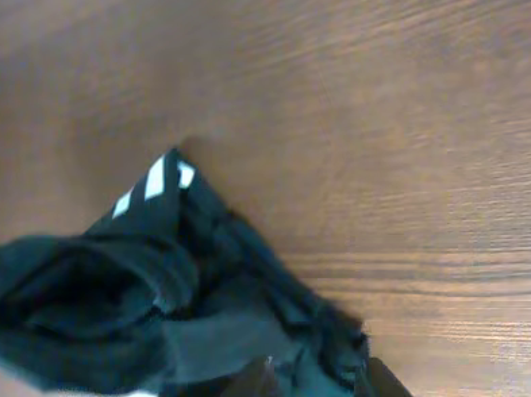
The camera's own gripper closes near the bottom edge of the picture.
<question>How far in front of the tool tip does the cloth located at (138, 305) sit along the approach axis, ignoring sideways offset?</question>
<answer>159 mm</answer>
<question>To grab the cloth located at (138, 305), do I steer left or right?</question>
<answer>left</answer>
